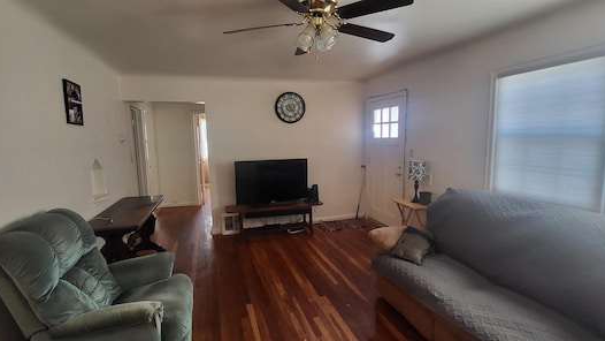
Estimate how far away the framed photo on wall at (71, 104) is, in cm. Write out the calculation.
Opposite edges: (70, 80), (75, 125)
Physical size ≈ 37.8 cm
Apparent size = √((75 - 70)² + (125 - 80)²) = 45 px
Focal length ≈ 270 px
Depth = focal length · physical size / apparent size = 270 · 37.8 / 45 = 226.8 cm
